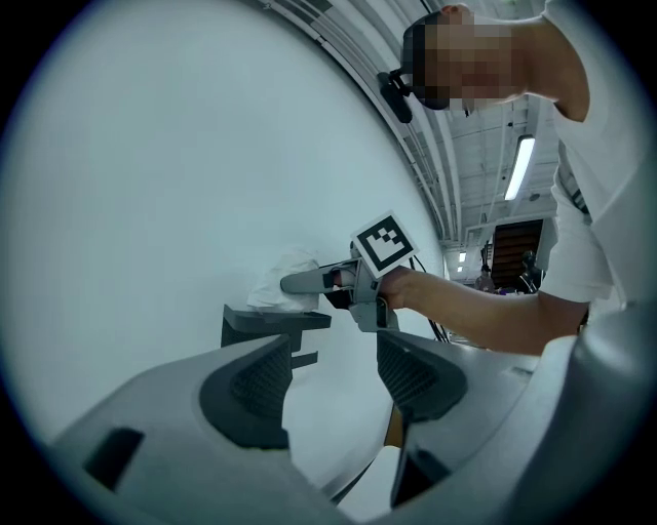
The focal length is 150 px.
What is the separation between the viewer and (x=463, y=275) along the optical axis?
580.9cm

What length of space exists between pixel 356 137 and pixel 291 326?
2.988 feet

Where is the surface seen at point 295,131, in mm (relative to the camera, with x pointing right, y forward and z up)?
(-108, 386, 400)

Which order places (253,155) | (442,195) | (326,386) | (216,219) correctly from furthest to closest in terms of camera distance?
(442,195) > (326,386) > (253,155) > (216,219)

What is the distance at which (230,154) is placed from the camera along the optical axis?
251 millimetres

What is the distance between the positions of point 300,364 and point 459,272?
8040mm

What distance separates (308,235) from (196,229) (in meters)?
0.252

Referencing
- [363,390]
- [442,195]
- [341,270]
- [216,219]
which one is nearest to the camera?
[341,270]

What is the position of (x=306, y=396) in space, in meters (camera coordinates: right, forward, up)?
(-0.063, 0.329, -0.354)

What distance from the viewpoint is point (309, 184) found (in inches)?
16.38

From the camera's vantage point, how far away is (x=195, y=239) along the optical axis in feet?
0.681

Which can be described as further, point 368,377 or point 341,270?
point 368,377

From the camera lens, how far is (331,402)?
38.9cm

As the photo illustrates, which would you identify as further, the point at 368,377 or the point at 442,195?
the point at 442,195

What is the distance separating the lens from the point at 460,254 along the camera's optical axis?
4.185 meters

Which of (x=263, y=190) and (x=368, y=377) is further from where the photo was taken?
(x=368, y=377)

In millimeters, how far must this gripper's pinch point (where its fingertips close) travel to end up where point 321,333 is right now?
321

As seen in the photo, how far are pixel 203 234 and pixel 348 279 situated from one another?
25.0 cm

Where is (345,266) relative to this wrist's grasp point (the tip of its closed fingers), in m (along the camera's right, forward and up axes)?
(0.012, 0.097, 0.048)

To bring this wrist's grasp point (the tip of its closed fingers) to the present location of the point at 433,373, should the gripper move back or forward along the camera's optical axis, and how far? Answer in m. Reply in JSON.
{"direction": "back", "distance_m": 0.064}

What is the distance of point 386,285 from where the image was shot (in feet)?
0.665

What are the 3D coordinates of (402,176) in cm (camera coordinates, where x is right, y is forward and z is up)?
(68.0, 127.0, 80.2)

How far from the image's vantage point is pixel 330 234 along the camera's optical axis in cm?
46.0

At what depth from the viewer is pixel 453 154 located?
3.795ft

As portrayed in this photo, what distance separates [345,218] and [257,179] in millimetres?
315

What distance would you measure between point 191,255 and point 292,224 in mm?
224

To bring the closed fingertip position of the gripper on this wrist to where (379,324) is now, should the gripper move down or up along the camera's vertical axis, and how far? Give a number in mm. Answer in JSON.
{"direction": "down", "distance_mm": 37}
